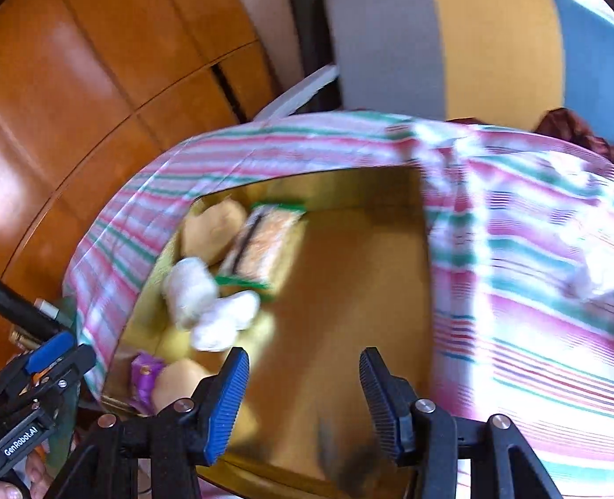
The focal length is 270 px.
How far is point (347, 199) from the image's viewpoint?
28.7 cm

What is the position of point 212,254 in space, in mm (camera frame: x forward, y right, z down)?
(289, -105, 4)

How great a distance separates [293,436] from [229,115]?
121.4cm

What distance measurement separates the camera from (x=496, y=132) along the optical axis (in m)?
0.351

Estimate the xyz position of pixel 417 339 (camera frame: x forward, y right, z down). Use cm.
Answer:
(18.7, 8.5, 6.7)

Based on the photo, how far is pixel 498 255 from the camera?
20.7cm

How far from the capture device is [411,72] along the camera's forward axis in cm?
67.7

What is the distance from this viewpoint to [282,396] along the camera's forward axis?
19.1 centimetres

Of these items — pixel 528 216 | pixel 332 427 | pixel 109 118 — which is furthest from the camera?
pixel 109 118

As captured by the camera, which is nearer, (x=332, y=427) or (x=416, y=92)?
(x=332, y=427)

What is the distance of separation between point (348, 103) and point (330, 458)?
1.011m

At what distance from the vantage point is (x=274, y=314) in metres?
0.242

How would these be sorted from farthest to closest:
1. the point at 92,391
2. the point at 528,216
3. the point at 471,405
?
1. the point at 92,391
2. the point at 528,216
3. the point at 471,405

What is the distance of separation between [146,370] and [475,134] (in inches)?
21.80

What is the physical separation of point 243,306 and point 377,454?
0.157m

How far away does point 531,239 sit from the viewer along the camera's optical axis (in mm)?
199

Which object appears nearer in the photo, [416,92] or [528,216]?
[528,216]

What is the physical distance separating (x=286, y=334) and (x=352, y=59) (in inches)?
36.13

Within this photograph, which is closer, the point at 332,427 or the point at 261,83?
the point at 332,427

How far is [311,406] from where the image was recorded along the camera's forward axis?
0.180m

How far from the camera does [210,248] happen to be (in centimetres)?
28.5

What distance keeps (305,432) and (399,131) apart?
1.266 ft

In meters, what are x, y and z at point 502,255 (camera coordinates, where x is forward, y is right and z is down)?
(0.204, 0.181, 0.001)
